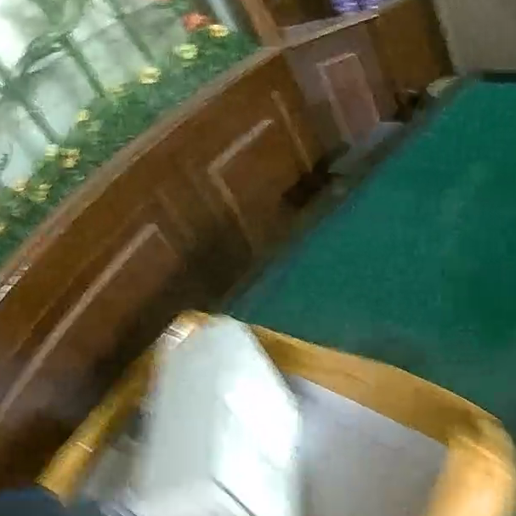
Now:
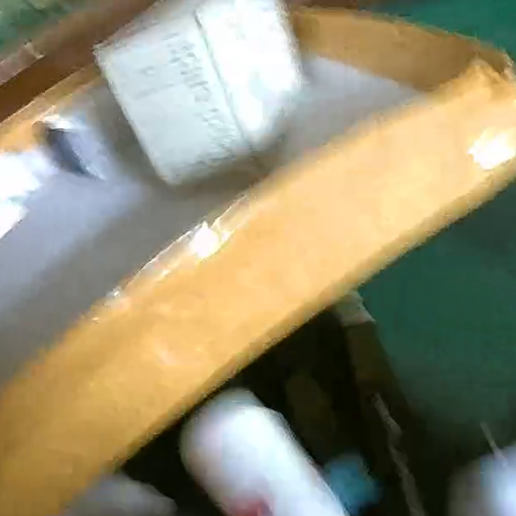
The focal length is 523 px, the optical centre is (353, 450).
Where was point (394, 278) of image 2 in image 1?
out of view
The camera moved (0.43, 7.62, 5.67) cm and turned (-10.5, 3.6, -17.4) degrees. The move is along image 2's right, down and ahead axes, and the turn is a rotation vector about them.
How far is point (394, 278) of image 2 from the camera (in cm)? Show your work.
In image 1: out of view, so can't triangulate
Depth by eye ~ 19.1 cm
